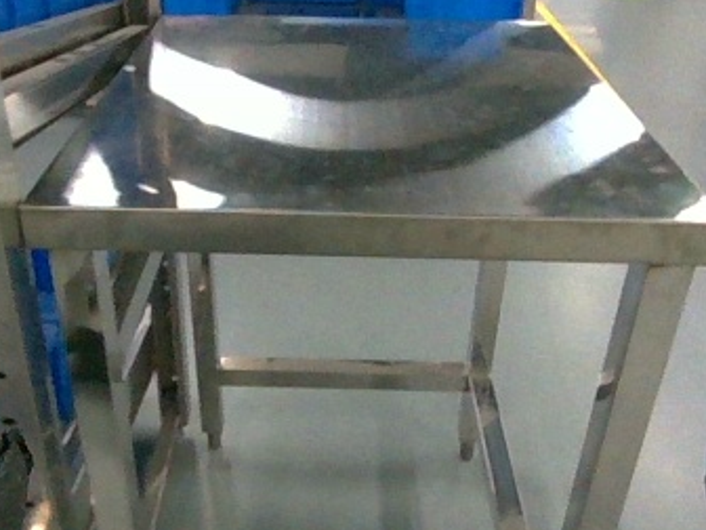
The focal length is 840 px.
<question>Point to the table.</question>
<answer>[379, 144]</answer>
<question>distance from camera to the spot at pixel [19, 411]? A rough figure will do.</question>
<answer>68 centimetres</answer>
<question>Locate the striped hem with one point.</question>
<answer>no striped hem visible</answer>
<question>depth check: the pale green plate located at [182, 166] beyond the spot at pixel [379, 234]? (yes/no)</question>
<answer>not found</answer>
